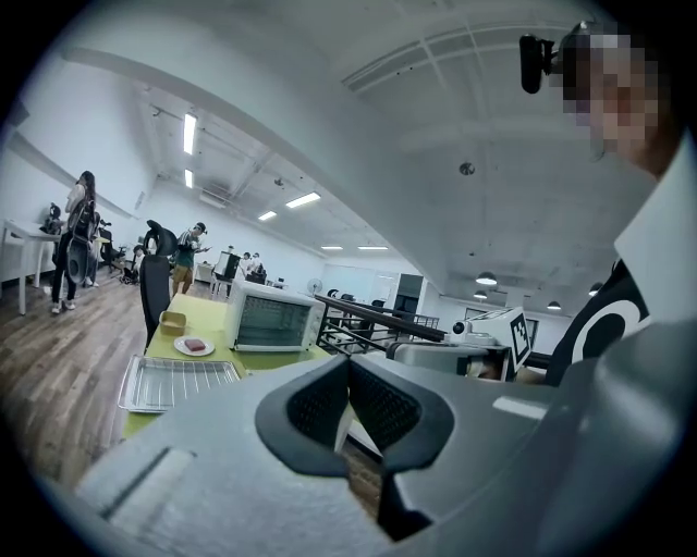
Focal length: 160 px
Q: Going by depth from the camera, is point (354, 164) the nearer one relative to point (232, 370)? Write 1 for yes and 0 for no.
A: 0
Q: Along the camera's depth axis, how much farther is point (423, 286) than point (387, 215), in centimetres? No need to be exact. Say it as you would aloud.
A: two hundred ninety-eight centimetres
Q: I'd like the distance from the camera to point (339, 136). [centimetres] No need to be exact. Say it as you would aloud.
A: one hundred thirty-four centimetres
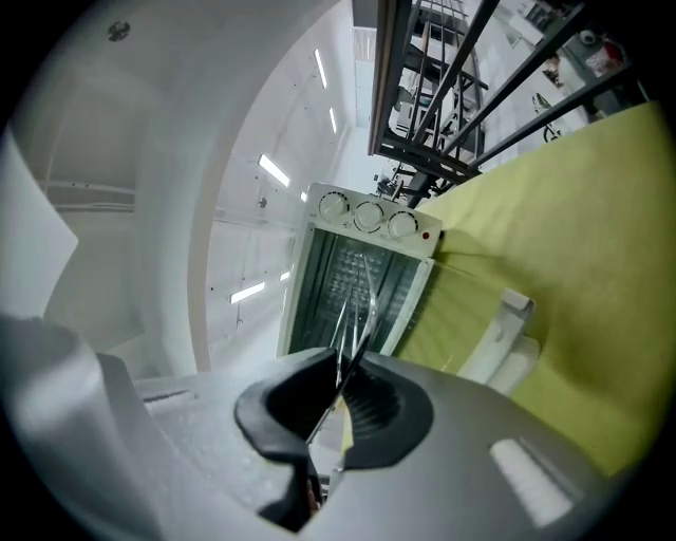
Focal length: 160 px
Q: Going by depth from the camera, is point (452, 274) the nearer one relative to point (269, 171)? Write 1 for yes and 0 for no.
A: 1
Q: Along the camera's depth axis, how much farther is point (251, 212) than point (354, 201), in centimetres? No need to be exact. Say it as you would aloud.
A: three hundred one centimetres
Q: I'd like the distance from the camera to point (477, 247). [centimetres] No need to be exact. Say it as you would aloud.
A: eighteen centimetres
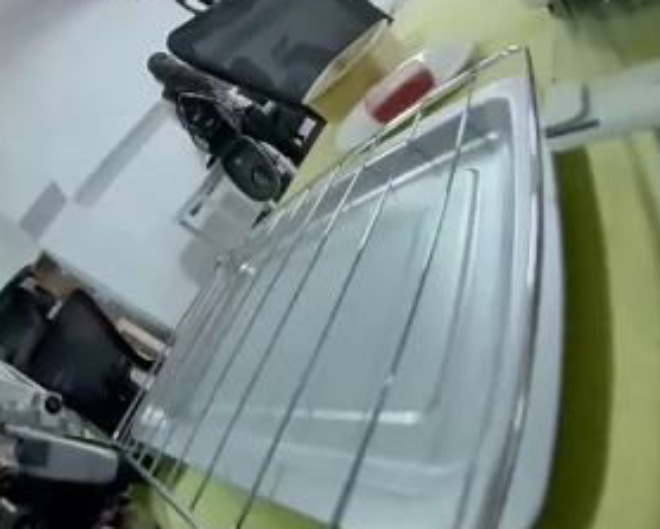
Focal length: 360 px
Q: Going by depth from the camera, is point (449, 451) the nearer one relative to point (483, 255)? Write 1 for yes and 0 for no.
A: 1
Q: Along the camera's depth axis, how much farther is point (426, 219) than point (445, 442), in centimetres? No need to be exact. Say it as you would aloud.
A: nine centimetres
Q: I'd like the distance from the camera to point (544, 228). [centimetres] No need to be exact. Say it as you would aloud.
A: eleven centimetres
